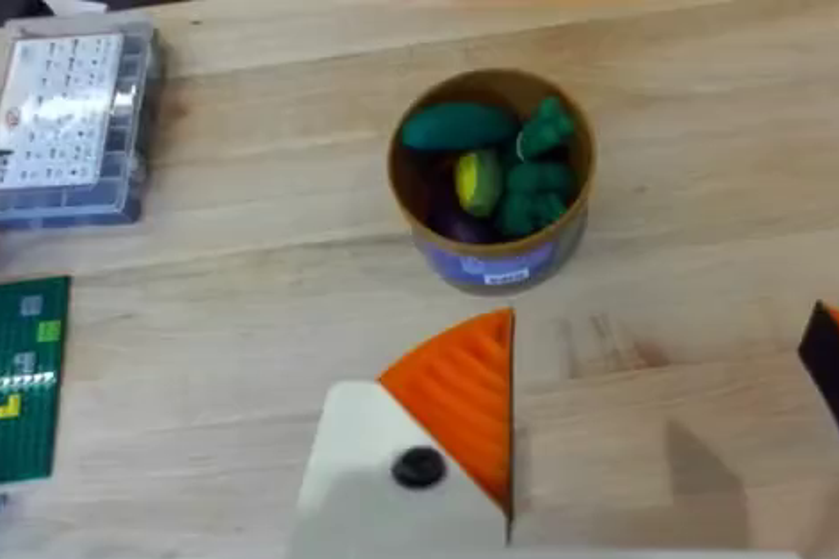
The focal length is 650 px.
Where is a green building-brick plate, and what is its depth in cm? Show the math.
Pixel: (2, 372)
Edges: (0, 285), (0, 481)
Span in the image = 481 − 285 = 196 px
Physical span ≈ 13.6 cm
Depth = focal length × physical span / span in the image = 650 × 13.6 / 196 = 45.1 cm
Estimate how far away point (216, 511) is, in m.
0.419
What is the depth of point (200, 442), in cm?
43.0
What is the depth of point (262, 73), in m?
0.491
